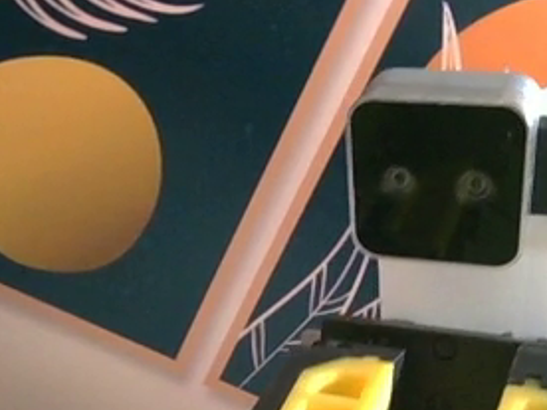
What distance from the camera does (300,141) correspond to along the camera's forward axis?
2.080 feet

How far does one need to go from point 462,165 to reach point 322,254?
475 mm

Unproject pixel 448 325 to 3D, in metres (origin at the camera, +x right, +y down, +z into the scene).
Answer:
(0.047, 0.032, 0.204)

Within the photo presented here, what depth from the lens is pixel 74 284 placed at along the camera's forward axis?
26.65 inches

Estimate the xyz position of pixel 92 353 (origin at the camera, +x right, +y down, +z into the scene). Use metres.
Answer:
(-0.158, 0.131, 0.686)

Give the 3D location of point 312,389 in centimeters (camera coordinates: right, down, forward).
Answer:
(0.9, 4.1, 17.1)

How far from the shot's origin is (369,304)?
26.15 inches

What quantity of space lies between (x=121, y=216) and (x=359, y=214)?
484 mm

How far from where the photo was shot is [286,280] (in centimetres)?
66.4

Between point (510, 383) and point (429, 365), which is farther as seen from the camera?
point (429, 365)

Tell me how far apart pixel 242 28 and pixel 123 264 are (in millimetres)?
217

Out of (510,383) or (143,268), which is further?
(143,268)

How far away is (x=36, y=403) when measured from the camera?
696 mm

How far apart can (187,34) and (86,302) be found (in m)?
0.240

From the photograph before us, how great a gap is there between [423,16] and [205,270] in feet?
0.877

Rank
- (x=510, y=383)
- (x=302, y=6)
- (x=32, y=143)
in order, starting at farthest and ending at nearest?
(x=32, y=143), (x=302, y=6), (x=510, y=383)

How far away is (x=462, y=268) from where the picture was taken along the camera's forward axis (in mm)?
197

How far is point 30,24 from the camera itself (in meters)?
0.625

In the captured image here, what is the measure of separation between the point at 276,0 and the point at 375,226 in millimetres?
438

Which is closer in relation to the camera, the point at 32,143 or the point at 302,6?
the point at 302,6

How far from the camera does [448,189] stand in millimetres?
188

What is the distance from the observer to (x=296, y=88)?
2.045ft

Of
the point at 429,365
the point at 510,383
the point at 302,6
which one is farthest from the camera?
the point at 302,6
